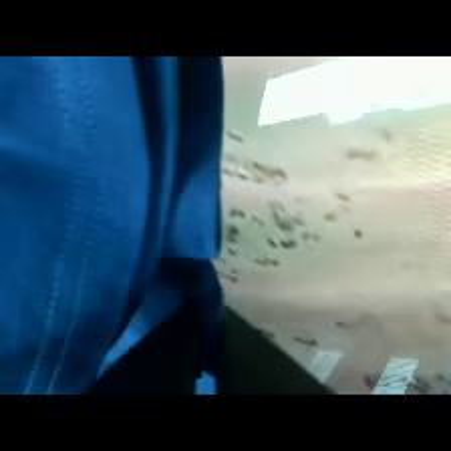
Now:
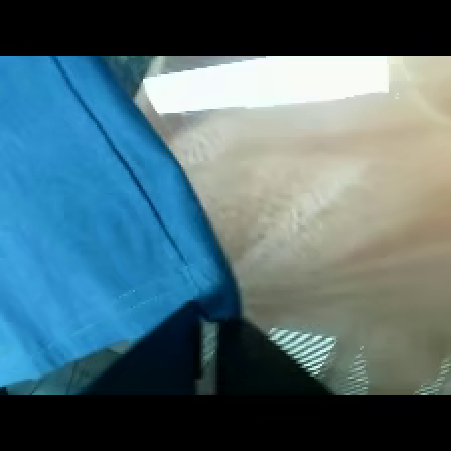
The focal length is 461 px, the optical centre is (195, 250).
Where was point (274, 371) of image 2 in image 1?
on the gripper
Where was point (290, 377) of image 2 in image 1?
on the gripper
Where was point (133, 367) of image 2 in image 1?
on the gripper
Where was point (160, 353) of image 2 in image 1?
on the gripper
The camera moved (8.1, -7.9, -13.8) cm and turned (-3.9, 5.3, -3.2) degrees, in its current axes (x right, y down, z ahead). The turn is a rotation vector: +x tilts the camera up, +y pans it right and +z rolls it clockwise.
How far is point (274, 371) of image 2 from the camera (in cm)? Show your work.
Match in image 1: it moves with the camera, so can't triangulate
Depth ~ 13.5 cm
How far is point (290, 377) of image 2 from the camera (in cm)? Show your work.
Match in image 1: it moves with the camera, so can't triangulate
Depth ~ 13.2 cm
